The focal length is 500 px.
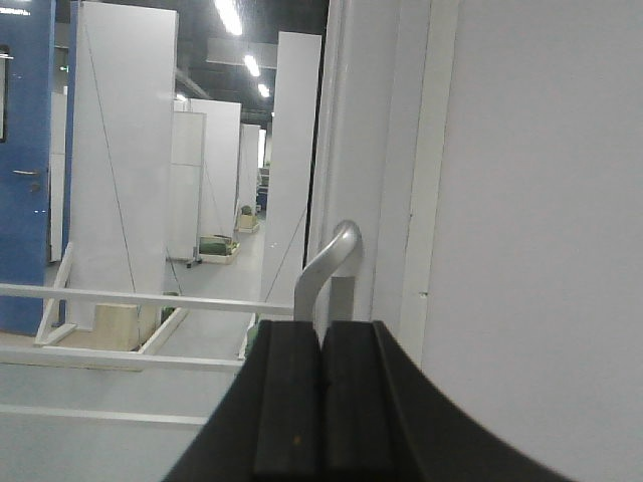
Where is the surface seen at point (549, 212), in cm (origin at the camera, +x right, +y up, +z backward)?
(24.4, 1.2, -53.7)

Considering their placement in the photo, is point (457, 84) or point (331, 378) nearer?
point (331, 378)

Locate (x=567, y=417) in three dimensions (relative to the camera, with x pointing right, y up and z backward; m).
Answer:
(0.269, -0.213, -0.550)

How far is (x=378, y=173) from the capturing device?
0.521 metres

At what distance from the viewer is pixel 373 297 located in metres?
0.531

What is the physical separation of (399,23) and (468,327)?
1.082 feet

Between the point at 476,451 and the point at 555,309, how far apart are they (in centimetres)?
52.5

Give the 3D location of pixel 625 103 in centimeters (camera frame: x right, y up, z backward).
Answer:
(30.3, 11.9, -50.2)

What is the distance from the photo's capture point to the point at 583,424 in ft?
1.808

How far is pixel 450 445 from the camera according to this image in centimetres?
7.6

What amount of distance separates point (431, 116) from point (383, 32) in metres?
0.100

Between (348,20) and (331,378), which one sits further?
(348,20)

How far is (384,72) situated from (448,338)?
0.293 m

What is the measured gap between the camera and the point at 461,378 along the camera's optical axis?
0.546 m

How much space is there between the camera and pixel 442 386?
0.546 meters

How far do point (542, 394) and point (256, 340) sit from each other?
532 millimetres

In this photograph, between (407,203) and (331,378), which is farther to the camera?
(407,203)

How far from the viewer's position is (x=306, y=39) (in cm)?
56.1

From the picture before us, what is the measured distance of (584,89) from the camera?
52.2 centimetres

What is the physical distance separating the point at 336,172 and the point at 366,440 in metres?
0.447

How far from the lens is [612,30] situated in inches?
19.70
